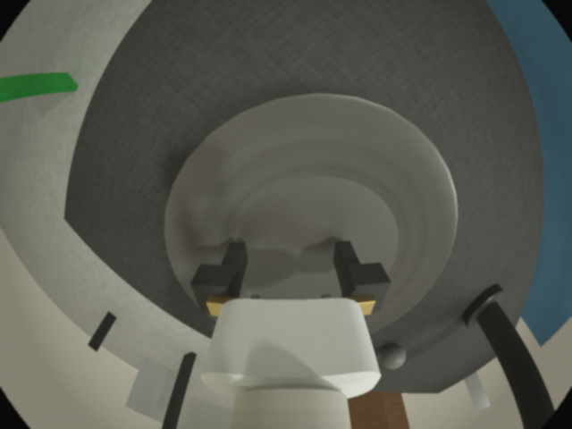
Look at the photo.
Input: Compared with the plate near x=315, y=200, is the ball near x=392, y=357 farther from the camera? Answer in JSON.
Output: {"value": true}
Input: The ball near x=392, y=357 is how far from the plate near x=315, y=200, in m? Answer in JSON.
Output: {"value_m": 0.259}
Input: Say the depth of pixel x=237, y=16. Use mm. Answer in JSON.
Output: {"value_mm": 87}
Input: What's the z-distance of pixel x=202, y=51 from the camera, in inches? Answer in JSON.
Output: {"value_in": 3.8}
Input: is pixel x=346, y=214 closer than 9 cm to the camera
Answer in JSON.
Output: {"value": false}
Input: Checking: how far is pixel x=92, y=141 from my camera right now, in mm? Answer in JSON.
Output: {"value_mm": 120}
